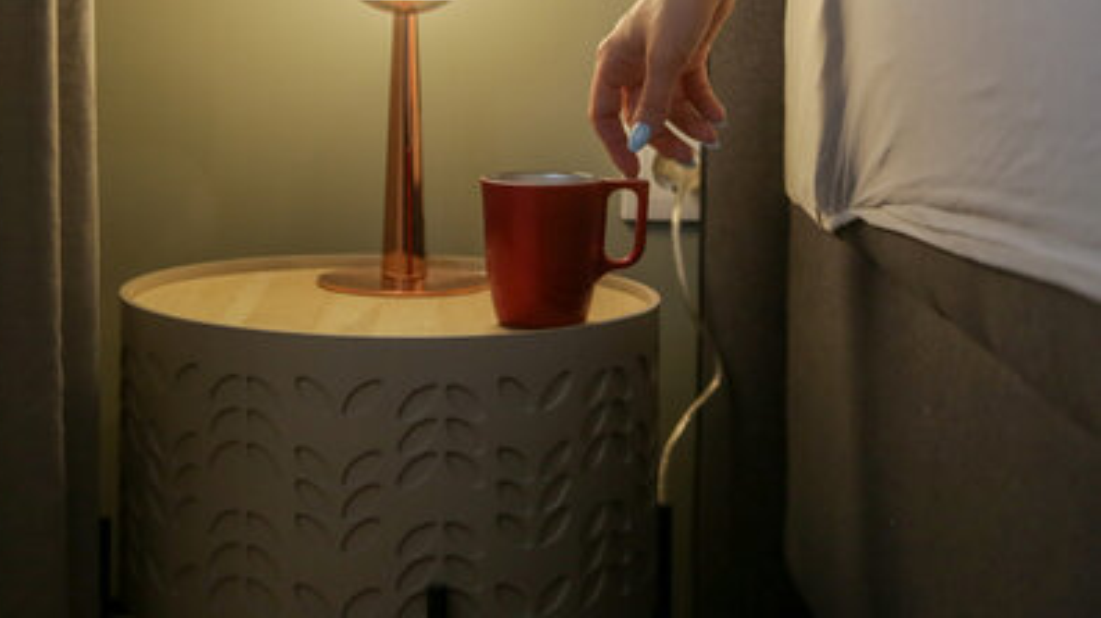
### How far from the camera would you say the red mug is? No need to be exact.
Approx. 1.4 m.

### distance from the point at [680, 234] to the copper lamp base @ [406, 189]? No need to be exact.
Approx. 0.3 m.

### the point at [947, 375] or the wooden table top nearer to camera
The point at [947, 375].

